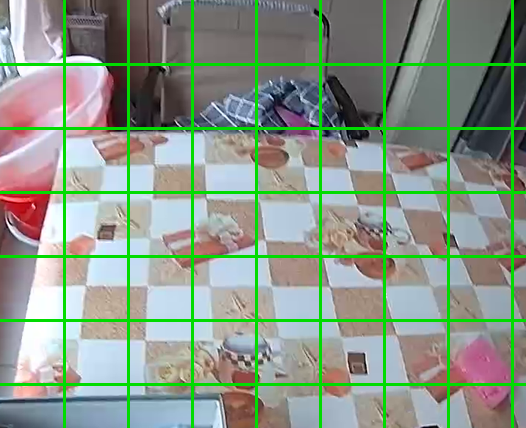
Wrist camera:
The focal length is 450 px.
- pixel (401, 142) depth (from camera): 65 in
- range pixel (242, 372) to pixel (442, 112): 57 in
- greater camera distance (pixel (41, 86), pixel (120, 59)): pixel (120, 59)
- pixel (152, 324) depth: 17 in
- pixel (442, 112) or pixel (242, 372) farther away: pixel (442, 112)
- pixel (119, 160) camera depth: 23 in
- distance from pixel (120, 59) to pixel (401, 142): 41 in
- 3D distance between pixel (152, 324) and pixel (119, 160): 10 in
